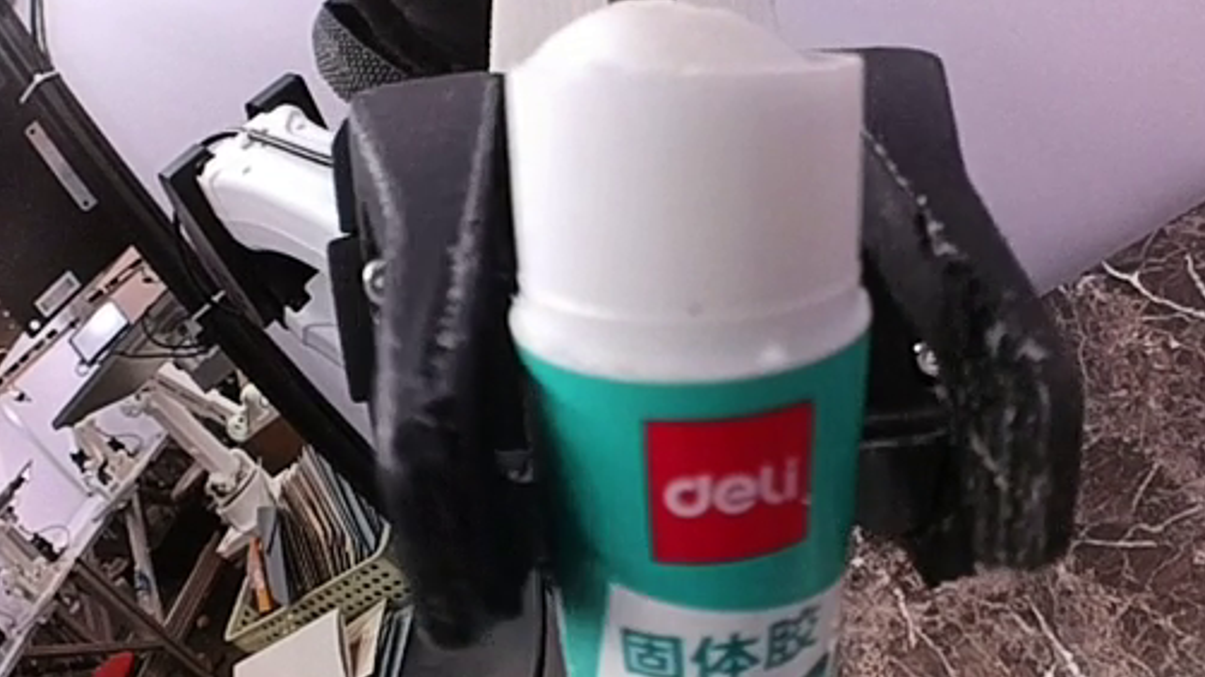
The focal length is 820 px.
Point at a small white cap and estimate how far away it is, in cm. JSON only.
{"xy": [685, 147], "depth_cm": 4.1}
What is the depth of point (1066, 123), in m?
0.580
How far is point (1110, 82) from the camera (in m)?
0.565
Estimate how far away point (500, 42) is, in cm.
12.9
